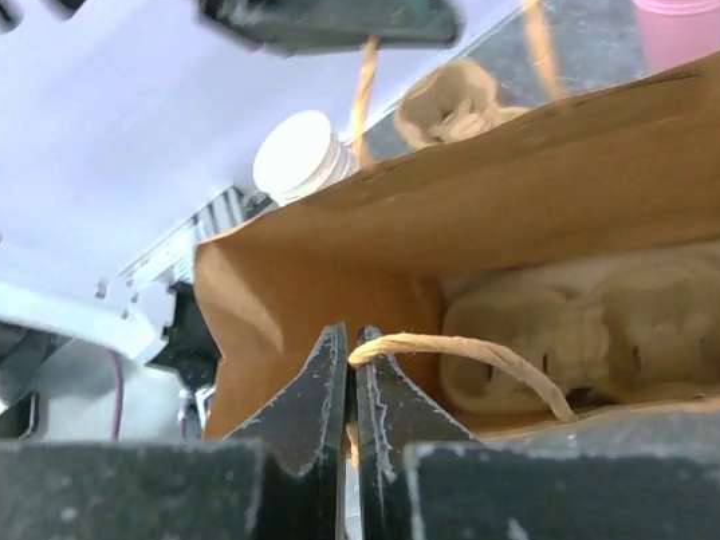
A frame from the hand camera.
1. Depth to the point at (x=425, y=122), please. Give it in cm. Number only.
63.9
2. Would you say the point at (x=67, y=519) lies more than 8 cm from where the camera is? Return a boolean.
false
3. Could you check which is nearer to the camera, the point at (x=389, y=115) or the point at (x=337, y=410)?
point at (x=337, y=410)
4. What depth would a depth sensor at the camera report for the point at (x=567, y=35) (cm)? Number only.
65.4
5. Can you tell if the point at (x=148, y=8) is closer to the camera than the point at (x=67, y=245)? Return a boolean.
true
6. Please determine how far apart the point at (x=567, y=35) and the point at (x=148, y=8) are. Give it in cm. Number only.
47.3
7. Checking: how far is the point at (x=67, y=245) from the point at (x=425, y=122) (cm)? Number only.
54.5
